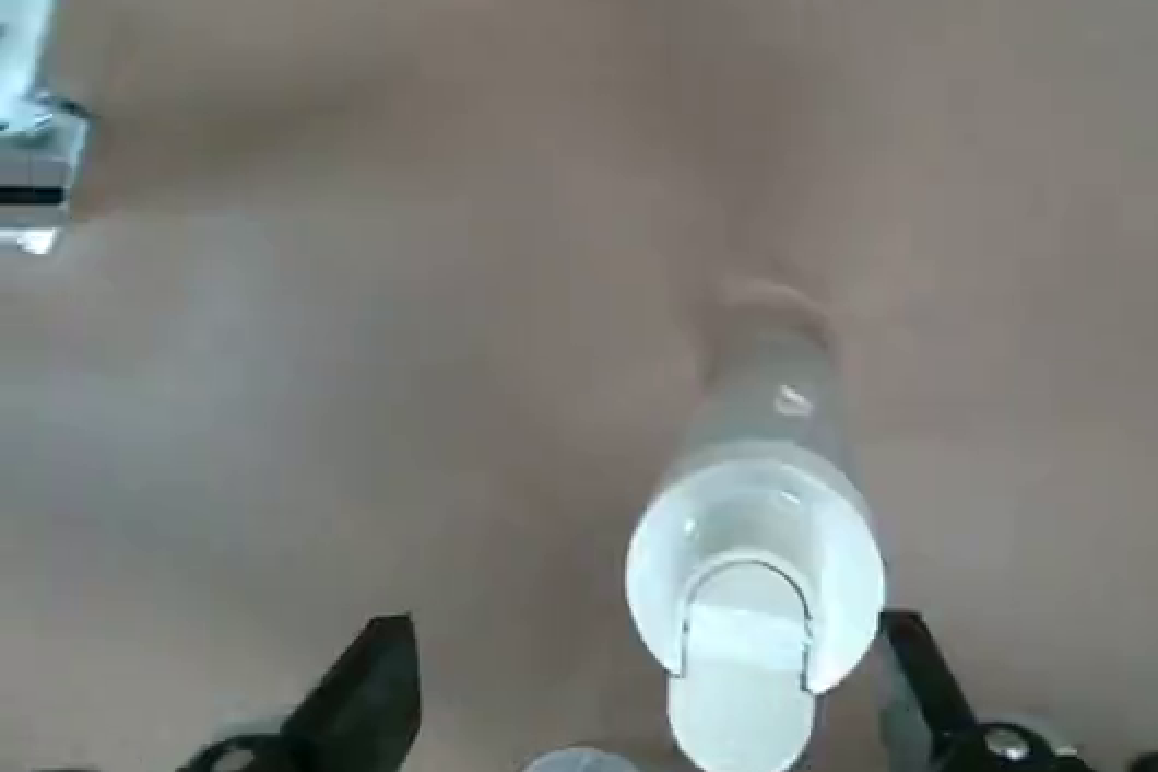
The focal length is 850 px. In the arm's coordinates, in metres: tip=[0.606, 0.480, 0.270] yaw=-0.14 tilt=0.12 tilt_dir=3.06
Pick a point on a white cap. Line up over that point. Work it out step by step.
White cap: at (757, 611)
Where the gripper would land: (671, 583)
Gap right in the picture: about 0.018 m
Gap up in the picture: about -0.001 m
Picture right, in the arm's axes = (cos(yaw), sin(yaw)) = (cos(-0.14), sin(-0.14)) = (0.990, -0.140)
Picture up, in the arm's axes = (-sin(yaw), cos(yaw)) = (0.140, 0.990)
Move = gap right * picture right + gap up * picture up = 0.018 * (0.990, -0.140) + (-0.001) * (0.140, 0.990) = (0.018, -0.004) m
Goal = tip + move = (0.606, 0.480) + (0.018, -0.004) = (0.624, 0.476) m
Distance to move = sqrt(0.018^2 + (-0.004)^2) = 0.018 m
Lined up to begin with (within 0.02 m)? 0.018 < 0.02, so yes
